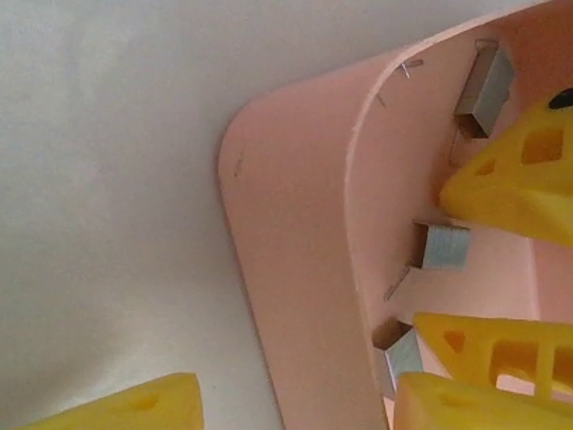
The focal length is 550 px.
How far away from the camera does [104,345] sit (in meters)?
0.101

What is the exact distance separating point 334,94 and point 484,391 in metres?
0.049

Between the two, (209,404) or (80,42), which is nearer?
(80,42)

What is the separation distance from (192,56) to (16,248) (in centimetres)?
4.7

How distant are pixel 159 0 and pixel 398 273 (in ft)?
0.303

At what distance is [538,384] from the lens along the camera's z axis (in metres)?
0.107

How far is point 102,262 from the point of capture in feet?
0.325

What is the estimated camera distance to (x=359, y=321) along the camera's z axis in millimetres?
80

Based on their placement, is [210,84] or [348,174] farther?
[210,84]

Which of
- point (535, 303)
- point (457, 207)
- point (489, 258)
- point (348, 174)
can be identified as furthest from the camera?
point (535, 303)

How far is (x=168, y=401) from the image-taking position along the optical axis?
0.080 meters

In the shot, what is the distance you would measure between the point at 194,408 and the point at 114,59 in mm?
61

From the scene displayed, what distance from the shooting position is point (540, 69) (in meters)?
0.170

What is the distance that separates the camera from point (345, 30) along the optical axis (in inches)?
5.09

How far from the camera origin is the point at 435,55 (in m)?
0.149

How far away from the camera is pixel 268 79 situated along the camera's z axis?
0.117 m

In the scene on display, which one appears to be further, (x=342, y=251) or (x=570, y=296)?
(x=570, y=296)

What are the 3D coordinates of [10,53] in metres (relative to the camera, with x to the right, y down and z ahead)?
(-0.043, -0.025, 0.085)

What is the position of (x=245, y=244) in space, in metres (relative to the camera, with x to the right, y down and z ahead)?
(-0.008, 0.006, 0.109)

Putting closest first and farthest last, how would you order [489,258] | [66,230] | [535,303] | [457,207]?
[66,230] < [457,207] < [489,258] < [535,303]

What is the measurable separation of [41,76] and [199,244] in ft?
0.140

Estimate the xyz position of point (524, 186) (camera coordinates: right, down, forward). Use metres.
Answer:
(0.059, -0.007, 0.134)

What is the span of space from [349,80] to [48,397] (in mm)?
74
